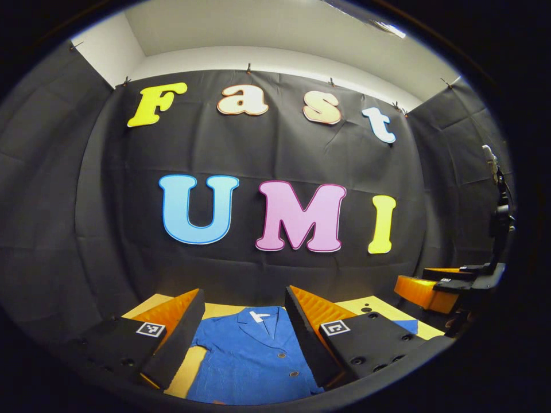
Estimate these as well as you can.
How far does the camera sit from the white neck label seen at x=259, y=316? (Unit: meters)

0.633

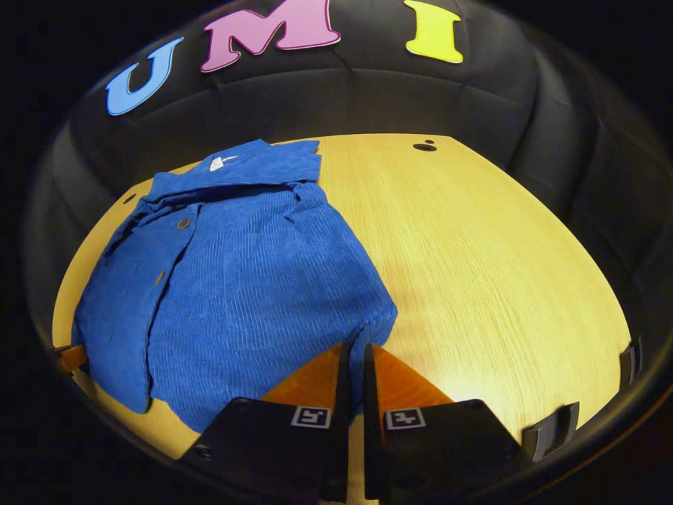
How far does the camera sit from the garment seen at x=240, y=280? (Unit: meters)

0.202

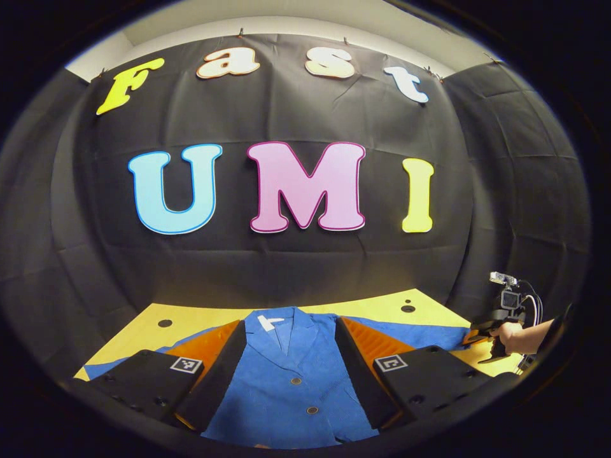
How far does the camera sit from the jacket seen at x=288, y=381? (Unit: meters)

0.328

